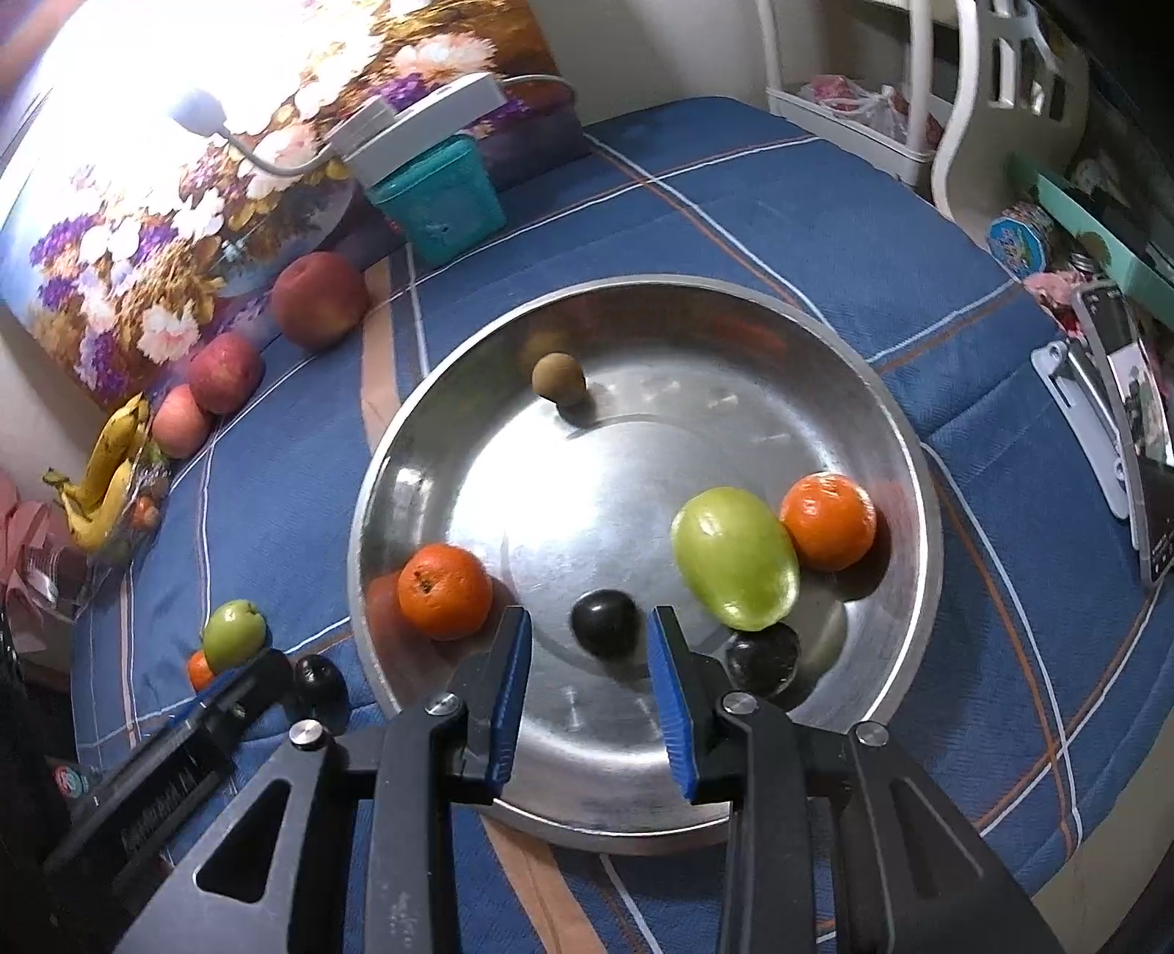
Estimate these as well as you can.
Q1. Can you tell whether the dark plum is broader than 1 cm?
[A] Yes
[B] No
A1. [A]

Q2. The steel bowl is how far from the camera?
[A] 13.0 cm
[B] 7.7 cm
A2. [A]

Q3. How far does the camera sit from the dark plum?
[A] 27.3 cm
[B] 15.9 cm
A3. [B]

